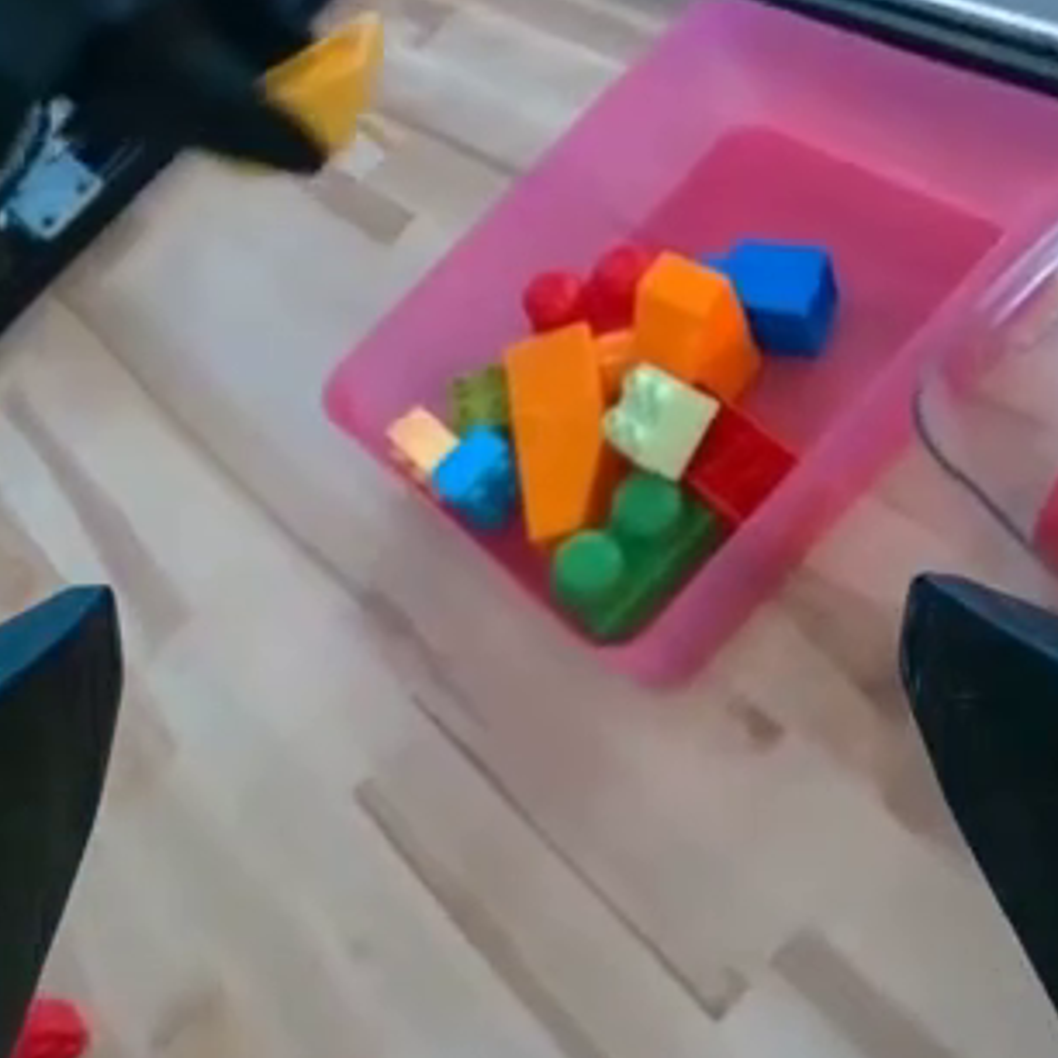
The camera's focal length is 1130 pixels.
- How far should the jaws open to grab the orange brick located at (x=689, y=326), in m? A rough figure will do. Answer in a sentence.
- The estimated width of the orange brick located at (x=689, y=326) is 0.04 m.
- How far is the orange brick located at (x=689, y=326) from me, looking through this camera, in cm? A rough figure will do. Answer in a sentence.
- In camera coordinates, the orange brick located at (x=689, y=326) has a depth of 42 cm.
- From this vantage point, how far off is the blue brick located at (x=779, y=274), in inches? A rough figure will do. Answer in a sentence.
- Relative to the camera, the blue brick located at (x=779, y=274) sits at a depth of 17 in.
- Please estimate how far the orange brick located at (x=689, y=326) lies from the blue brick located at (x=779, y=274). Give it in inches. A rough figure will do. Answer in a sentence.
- Taking depth into account, the orange brick located at (x=689, y=326) and the blue brick located at (x=779, y=274) are 2 in apart.
